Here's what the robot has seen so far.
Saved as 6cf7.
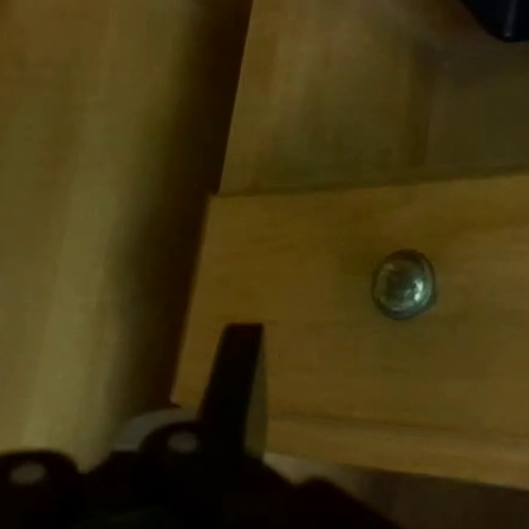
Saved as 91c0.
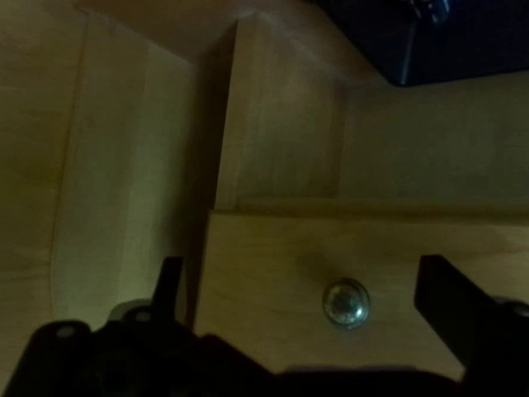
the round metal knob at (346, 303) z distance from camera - 18.2cm
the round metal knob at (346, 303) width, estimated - 2.0cm
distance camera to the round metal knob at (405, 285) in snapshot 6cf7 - 25.7cm
